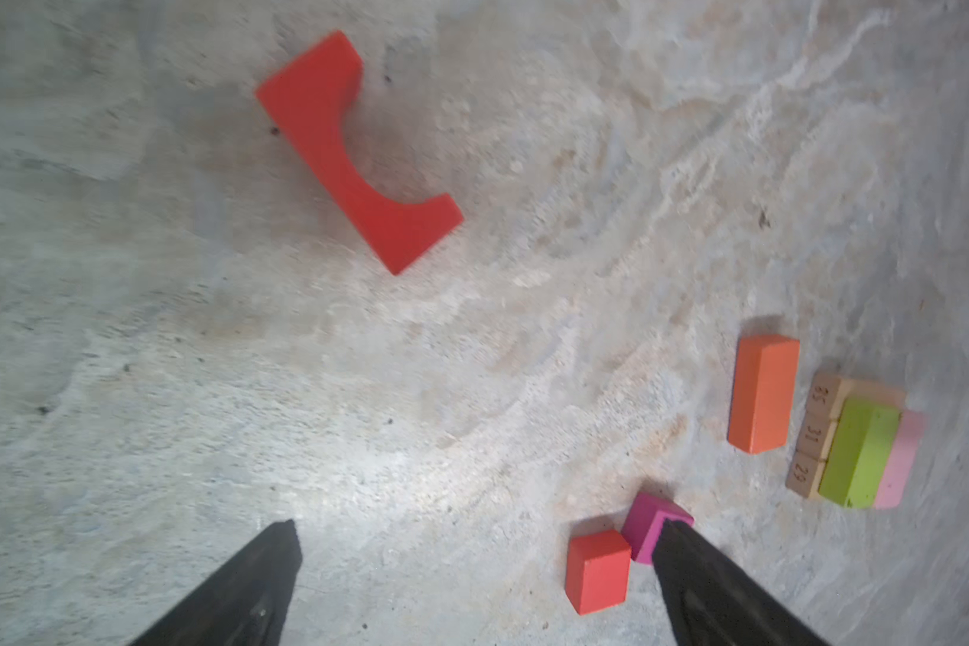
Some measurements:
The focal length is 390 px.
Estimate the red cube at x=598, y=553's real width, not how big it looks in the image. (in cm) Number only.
3.3
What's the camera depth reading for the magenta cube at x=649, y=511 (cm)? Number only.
21.1
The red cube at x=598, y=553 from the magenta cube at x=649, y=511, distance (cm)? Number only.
3.5
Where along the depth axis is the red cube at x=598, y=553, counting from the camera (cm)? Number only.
20.1
